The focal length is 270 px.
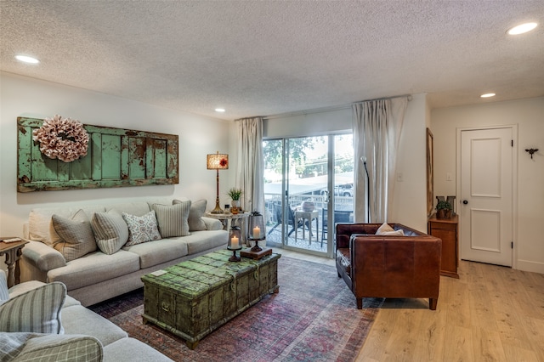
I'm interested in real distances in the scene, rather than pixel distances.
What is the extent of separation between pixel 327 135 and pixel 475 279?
9.19ft

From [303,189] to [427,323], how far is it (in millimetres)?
2702

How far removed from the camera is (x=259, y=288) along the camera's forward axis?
9.21ft

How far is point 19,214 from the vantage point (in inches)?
114

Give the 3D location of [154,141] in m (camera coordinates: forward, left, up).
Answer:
(4.10, 1.77, 0.59)

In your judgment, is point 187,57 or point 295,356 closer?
point 295,356

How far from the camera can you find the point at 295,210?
485cm

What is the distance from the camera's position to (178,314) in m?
2.18

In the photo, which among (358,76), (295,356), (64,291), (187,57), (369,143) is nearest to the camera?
(64,291)

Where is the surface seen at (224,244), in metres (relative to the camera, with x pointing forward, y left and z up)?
(4.10, 0.71, -0.95)

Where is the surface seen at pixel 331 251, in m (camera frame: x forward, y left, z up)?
(4.39, -0.96, -1.14)

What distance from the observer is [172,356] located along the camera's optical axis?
1.99 metres

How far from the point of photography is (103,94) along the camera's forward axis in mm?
3553

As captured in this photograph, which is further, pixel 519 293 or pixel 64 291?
pixel 519 293

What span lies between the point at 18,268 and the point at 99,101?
6.82ft

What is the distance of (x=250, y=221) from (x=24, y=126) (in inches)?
129

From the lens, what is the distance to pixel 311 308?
2.71m

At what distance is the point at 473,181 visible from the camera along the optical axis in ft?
13.6

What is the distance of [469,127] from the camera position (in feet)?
13.6

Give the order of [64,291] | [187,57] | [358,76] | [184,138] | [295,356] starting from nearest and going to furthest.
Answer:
[64,291]
[295,356]
[187,57]
[358,76]
[184,138]

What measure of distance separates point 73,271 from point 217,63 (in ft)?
7.61

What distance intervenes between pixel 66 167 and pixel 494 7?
4.17 meters

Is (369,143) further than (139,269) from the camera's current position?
Yes
